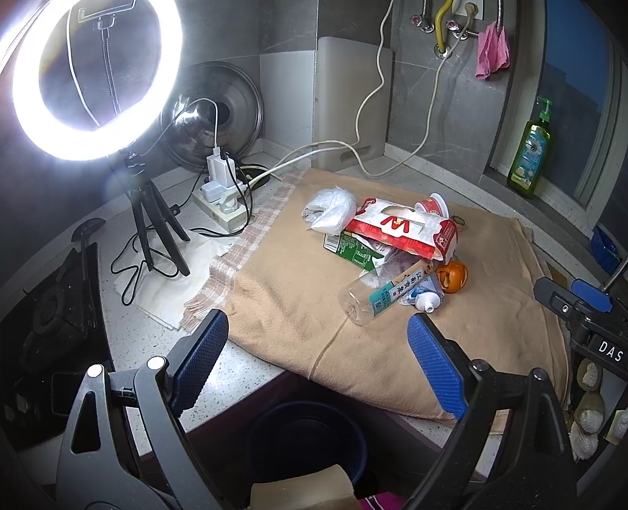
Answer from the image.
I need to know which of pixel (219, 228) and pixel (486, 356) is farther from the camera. It's pixel (219, 228).
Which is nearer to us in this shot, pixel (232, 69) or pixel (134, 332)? pixel (134, 332)
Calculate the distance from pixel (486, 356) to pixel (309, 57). Roughly 64.6 cm in a straight line.
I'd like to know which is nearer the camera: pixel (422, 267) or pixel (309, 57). It looks like pixel (422, 267) is nearer.
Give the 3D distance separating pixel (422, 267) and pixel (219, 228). Best guess: 36.4 cm.
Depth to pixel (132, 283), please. 33.1 cm.
